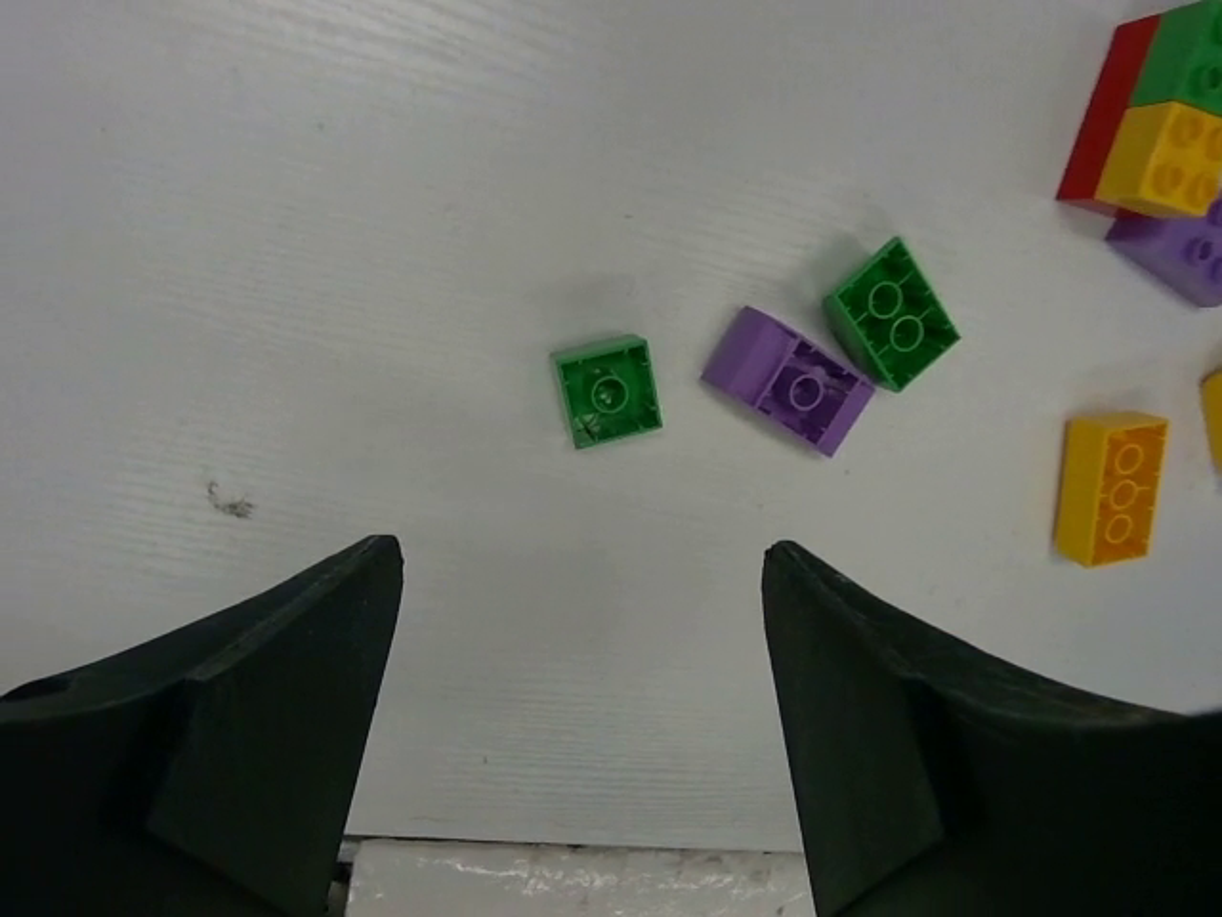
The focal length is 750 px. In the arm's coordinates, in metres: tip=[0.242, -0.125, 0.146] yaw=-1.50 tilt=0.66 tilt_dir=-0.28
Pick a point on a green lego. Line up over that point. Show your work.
Green lego: pixel (888, 319)
Going straight down, the gripper lands at: (497, 425)
Gap right in the image ≈ 0.140 m
Gap up in the image ≈ 0.036 m
Image right, in the arm's axes = (cos(yaw), sin(yaw)) = (cos(-1.50), sin(-1.50)) = (0.071, -0.997)
Image up, in the arm's axes = (-sin(yaw), cos(yaw)) = (0.997, 0.071)
Move = gap right × image right + gap up × image up = 0.140 × (0.071, -0.997) + 0.036 × (0.997, 0.071) = (0.046, -0.137) m
Target = tip + move = (0.242, -0.125) + (0.046, -0.137) = (0.288, -0.262) m
Length of the move = √(0.046² + (-0.137)²) = 0.145 m
Lined up before moving (within 0.02 m)? 0.145 ≥ 0.02, so no
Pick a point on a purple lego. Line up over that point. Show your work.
Purple lego: pixel (766, 363)
Going straight down, the gripper lands at: (497, 425)
Gap right in the image ≈ 0.093 m
Gap up in the image ≈ 0.021 m
Image right, in the arm's axes = (cos(yaw), sin(yaw)) = (cos(-1.50), sin(-1.50)) = (0.071, -0.997)
Image up, in the arm's axes = (-sin(yaw), cos(yaw)) = (0.997, 0.071)
Move = gap right × image right + gap up × image up = 0.093 × (0.071, -0.997) + 0.021 × (0.997, 0.071) = (0.028, -0.091) m
Target = tip + move = (0.242, -0.125) + (0.028, -0.091) = (0.270, -0.216) m
Length of the move = √(0.028² + (-0.091)²) = 0.095 m
Lined up before moving (within 0.02 m)? 0.095 ≥ 0.02, so no
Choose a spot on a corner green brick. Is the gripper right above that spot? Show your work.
Corner green brick: pixel (1180, 71)
Going straight down, the gripper lands at: (497, 425)
Gap right in the image ≈ 0.227 m
Gap up in the image ≈ 0.118 m
Image right, in the arm's axes = (cos(yaw), sin(yaw)) = (cos(-1.50), sin(-1.50)) = (0.071, -0.997)
Image up, in the arm's axes = (-sin(yaw), cos(yaw)) = (0.997, 0.071)
Move = gap right × image right + gap up × image up = 0.227 × (0.071, -0.997) + 0.118 × (0.997, 0.071) = (0.134, -0.218) m
Target = tip + move = (0.242, -0.125) + (0.134, -0.218) = (0.376, -0.343) m
Length of the move = √(0.134² + (-0.218)²) = 0.256 m
Lined up (within 0.02 m)? 0.256 ≥ 0.02, so no
